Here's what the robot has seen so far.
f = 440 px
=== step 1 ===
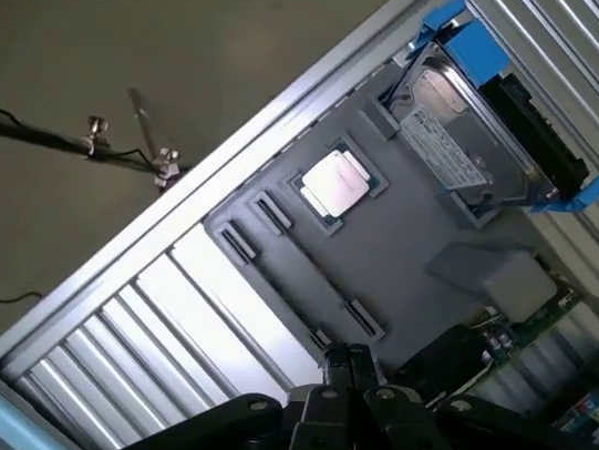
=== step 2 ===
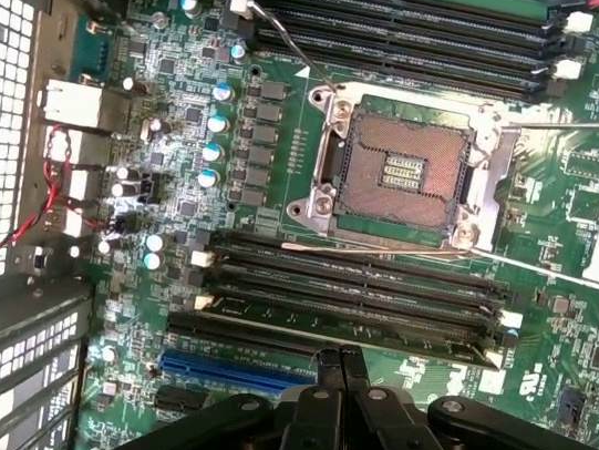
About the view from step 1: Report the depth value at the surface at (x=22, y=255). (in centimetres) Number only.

127.9

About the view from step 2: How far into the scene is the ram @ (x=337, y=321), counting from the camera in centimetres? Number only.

20.8

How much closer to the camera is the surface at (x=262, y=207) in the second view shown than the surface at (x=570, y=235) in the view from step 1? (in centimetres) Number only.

13.9

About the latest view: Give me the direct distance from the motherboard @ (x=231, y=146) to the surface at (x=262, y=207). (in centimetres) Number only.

3.3

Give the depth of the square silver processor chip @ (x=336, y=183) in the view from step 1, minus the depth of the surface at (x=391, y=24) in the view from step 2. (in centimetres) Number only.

13.5

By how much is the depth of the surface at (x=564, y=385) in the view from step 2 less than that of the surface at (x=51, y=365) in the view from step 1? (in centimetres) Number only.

14.9

